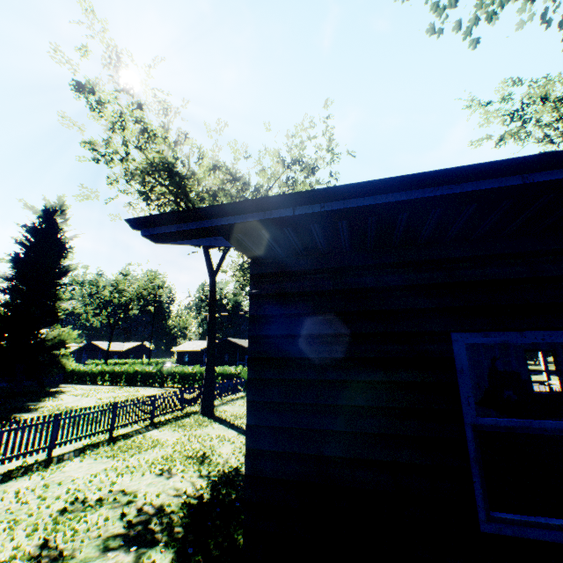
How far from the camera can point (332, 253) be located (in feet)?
10.5

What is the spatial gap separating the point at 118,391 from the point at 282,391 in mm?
30337

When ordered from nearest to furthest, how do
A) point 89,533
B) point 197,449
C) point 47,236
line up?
point 89,533 → point 197,449 → point 47,236

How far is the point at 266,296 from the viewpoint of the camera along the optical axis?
3.30 metres

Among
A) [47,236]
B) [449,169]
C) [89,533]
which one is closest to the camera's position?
[449,169]

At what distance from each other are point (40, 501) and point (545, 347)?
16155 millimetres

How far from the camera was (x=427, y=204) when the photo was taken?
1939mm

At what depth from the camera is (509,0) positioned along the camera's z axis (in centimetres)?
732

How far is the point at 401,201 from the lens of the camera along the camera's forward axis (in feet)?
6.23

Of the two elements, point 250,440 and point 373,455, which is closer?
point 373,455

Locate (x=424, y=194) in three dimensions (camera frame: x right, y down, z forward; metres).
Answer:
(0.94, -0.57, 1.85)

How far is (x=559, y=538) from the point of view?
7.06 ft

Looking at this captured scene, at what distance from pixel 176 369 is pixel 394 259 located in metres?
33.1

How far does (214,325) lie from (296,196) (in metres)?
16.5

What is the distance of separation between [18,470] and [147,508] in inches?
204

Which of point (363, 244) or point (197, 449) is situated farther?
point (197, 449)

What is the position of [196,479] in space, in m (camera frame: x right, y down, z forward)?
(-2.35, 5.50, 7.81)

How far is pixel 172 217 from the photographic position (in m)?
2.31

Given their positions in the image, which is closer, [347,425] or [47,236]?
[347,425]

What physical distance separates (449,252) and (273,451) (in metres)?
2.72

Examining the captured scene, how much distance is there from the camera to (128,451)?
10.0 meters

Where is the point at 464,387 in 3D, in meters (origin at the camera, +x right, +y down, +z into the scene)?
(1.65, 0.96, 2.55)

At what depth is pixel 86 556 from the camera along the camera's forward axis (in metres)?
4.85
